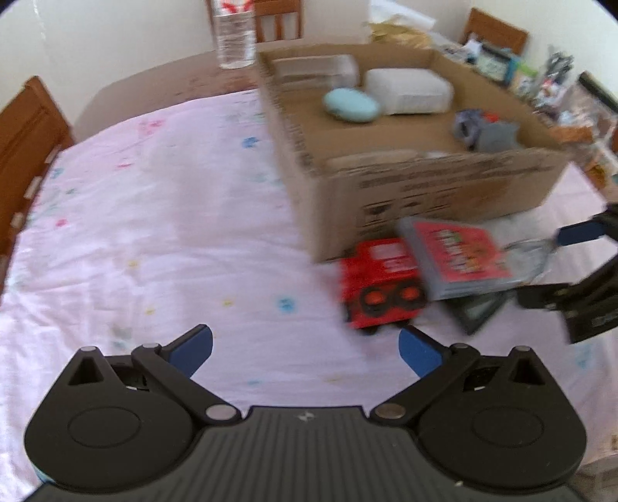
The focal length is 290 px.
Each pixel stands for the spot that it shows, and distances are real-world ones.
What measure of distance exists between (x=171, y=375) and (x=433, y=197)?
16.3cm

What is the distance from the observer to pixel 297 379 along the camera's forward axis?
153 millimetres

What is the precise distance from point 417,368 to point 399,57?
1.229 ft

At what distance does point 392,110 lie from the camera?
267mm

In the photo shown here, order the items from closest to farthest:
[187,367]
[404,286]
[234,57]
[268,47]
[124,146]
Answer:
[187,367] → [404,286] → [124,146] → [234,57] → [268,47]

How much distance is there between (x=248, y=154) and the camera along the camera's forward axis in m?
0.26

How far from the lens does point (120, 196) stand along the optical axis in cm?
23.1

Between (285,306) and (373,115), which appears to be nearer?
(285,306)

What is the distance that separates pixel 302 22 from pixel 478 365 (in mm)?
1378

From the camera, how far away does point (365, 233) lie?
0.569 ft

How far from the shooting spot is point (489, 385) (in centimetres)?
6.3

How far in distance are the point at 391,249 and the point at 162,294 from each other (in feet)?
0.50

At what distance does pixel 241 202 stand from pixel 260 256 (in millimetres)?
55

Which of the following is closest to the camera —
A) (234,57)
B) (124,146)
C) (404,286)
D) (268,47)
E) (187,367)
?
(187,367)

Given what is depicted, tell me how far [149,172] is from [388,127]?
0.797 feet

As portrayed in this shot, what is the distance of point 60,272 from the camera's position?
18.5 cm

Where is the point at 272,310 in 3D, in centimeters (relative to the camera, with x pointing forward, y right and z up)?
(17.6, -2.0, -3.2)

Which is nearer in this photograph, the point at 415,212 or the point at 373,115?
the point at 415,212

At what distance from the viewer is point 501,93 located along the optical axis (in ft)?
0.72

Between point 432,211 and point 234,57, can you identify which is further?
point 234,57

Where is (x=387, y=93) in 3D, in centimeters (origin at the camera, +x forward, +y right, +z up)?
(25.5, 8.6, 17.3)

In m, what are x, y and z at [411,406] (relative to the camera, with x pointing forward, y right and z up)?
(0.061, 0.026, -0.036)

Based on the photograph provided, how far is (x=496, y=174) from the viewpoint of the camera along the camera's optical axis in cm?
15.8
